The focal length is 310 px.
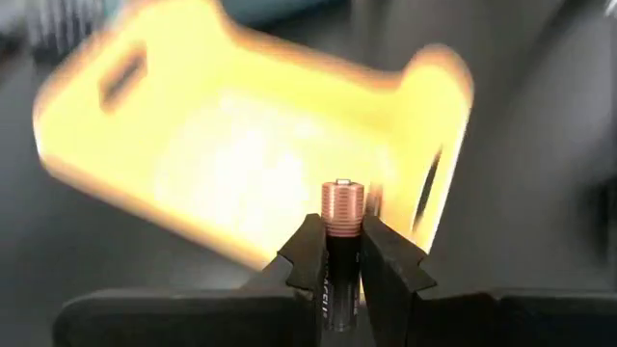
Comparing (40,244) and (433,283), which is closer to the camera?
(433,283)

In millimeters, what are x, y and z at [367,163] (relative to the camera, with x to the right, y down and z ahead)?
(59, -14, 329)

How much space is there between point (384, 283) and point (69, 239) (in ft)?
1.106

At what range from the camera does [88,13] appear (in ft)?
1.316

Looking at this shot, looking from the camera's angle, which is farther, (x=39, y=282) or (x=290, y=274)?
(x=39, y=282)

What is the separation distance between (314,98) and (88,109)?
0.656 ft

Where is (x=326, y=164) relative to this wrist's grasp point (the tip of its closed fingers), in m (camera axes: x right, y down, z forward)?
(0.005, -0.032, 0.220)

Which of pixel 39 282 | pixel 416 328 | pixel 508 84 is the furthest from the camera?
pixel 508 84

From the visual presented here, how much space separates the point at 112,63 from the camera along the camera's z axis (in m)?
0.252

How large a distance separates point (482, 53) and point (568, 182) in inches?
7.58

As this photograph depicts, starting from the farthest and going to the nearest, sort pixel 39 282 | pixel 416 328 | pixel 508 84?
pixel 508 84
pixel 39 282
pixel 416 328

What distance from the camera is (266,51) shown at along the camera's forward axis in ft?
0.992

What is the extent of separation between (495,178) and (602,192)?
0.110m

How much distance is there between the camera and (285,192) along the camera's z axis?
31.6 centimetres

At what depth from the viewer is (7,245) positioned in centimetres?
29.4

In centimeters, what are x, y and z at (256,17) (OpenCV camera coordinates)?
(-7.5, -21.8, 42.6)

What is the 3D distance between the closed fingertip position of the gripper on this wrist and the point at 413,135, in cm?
20.4

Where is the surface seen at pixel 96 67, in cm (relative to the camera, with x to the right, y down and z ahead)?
(-16.8, -8.5, 24.2)

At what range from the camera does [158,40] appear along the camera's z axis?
28.1 centimetres

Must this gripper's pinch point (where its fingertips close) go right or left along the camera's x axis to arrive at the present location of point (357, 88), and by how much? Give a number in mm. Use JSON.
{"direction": "right", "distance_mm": 33}

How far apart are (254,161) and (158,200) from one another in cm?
10.1

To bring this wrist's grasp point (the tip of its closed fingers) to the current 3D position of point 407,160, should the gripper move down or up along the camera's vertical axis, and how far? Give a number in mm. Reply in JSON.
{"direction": "up", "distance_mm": 35}

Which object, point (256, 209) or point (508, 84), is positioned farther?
point (508, 84)

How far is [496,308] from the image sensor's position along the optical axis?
0.115ft

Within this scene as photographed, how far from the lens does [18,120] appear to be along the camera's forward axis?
35.9 cm

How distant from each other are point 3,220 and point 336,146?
342mm

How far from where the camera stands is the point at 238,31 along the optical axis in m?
0.423
